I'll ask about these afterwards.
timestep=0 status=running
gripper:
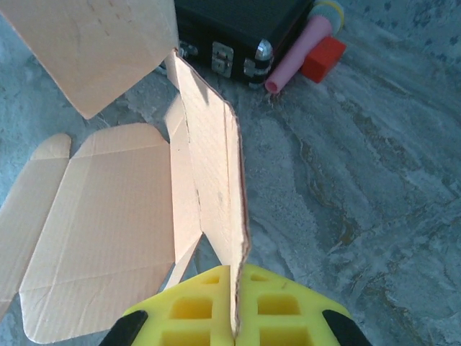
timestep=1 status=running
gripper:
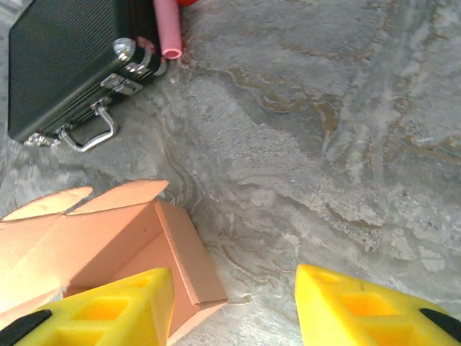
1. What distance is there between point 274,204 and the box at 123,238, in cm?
About 15.0 cm apart.
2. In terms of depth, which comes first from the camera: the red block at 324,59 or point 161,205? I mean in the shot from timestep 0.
Point 161,205 sits closer.
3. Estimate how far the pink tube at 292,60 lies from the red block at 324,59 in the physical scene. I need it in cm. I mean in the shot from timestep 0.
About 4.3 cm apart.
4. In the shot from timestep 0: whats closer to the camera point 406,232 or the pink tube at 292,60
The closer one is point 406,232.
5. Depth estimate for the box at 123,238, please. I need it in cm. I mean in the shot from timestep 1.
The depth is 27.2 cm.
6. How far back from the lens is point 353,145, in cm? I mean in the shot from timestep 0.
Somewhere near 33.2 cm.
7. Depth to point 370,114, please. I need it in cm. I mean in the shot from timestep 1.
Close to 20.2 cm.
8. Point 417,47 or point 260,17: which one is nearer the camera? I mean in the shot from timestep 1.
Point 417,47, by the look of it.
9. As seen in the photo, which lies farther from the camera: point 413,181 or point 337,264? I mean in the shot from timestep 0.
Point 413,181 is further.
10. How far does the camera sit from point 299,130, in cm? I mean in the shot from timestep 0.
Close to 33.3 cm.
